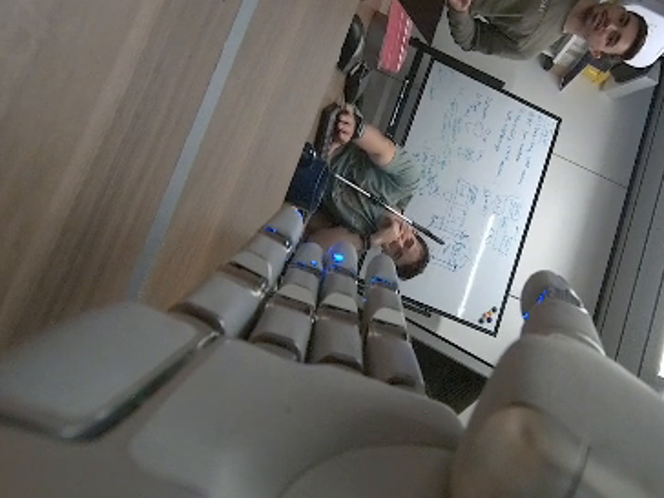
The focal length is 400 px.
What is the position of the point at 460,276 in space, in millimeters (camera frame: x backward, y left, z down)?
(-1859, -624, 121)

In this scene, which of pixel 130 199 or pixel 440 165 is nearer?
pixel 130 199

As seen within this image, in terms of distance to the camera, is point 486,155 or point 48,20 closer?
point 48,20

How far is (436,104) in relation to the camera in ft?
6.055

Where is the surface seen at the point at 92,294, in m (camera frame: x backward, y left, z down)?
(-0.231, 0.114, 0.022)

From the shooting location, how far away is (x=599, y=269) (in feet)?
7.778

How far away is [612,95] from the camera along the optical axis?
240.3cm

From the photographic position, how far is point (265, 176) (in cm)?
44.2

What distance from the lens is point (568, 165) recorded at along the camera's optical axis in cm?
242.1

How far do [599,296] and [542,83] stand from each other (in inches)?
53.34

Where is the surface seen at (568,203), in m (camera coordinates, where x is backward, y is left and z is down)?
(-2.413, -1.556, -0.286)

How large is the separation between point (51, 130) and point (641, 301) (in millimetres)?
2604

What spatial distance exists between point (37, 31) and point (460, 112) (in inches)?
74.62

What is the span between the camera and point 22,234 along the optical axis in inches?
7.13

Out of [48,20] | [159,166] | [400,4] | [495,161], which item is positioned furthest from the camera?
[495,161]

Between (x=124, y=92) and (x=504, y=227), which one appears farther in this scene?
(x=504, y=227)

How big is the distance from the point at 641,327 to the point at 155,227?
2504mm

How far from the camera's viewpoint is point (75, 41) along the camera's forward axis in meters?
0.175

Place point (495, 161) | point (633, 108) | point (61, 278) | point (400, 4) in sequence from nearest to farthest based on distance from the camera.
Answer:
point (61, 278) < point (400, 4) < point (495, 161) < point (633, 108)

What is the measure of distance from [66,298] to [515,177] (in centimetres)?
193.5

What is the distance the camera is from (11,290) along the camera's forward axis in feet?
0.607

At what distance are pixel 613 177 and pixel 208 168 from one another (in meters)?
2.878

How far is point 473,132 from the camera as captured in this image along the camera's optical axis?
6.013ft
